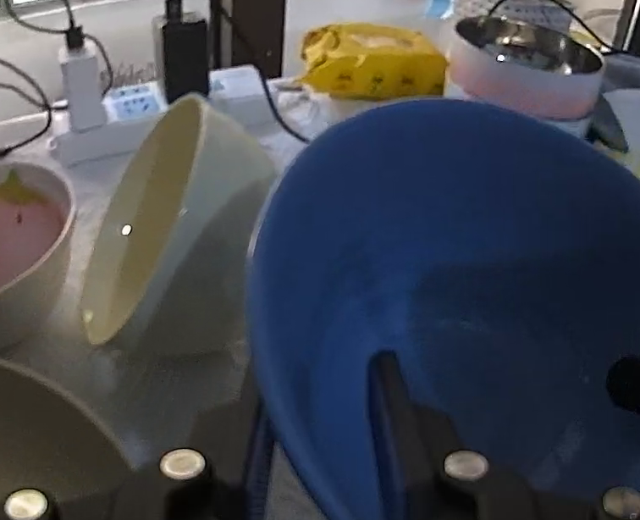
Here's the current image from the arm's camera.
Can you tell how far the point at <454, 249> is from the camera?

about 18.8cm

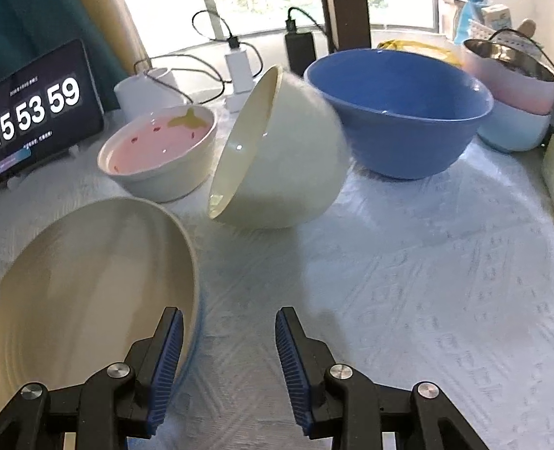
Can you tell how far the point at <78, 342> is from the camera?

about 17.6cm

